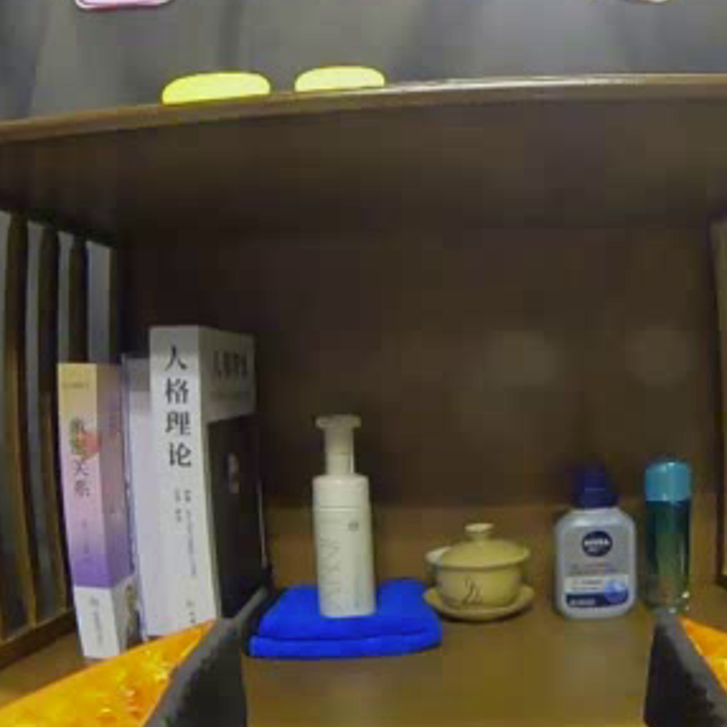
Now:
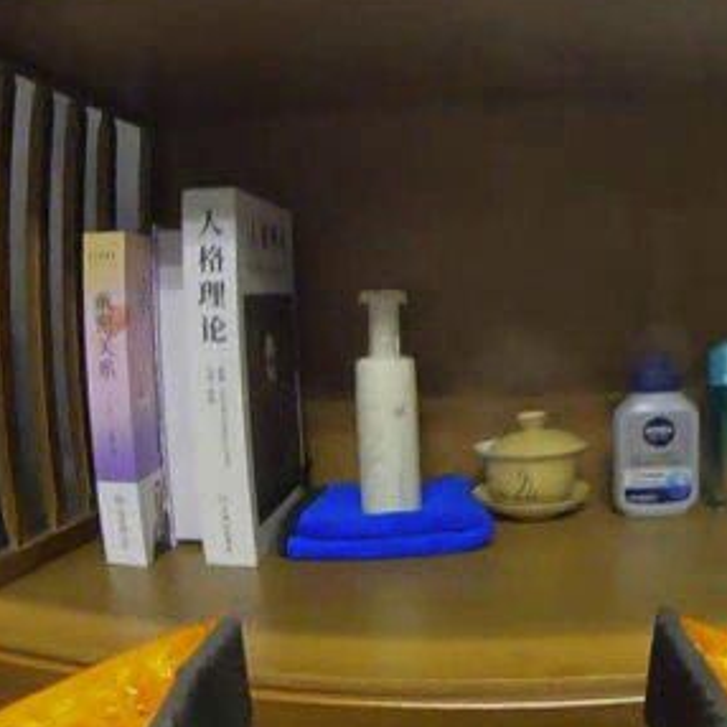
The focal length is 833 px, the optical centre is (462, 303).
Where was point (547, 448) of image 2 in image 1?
[493, 558]
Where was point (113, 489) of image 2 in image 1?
[88, 592]
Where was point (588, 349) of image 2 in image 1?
[532, 467]
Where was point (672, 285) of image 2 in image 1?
[612, 407]
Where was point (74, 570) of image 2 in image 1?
[54, 662]
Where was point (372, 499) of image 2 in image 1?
[329, 604]
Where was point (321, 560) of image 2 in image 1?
[281, 659]
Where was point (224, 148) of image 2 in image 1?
[190, 269]
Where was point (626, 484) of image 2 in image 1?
[567, 590]
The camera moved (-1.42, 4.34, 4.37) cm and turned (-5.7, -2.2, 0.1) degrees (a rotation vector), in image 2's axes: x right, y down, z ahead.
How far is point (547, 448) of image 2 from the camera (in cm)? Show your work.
Match in image 1: (493, 558)
Lens distortion: too large to triangulate
Depth ≈ 57.8 cm
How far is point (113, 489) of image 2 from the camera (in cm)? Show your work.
Match in image 1: (88, 592)
Lens distortion: too large to triangulate
Depth ≈ 46.9 cm
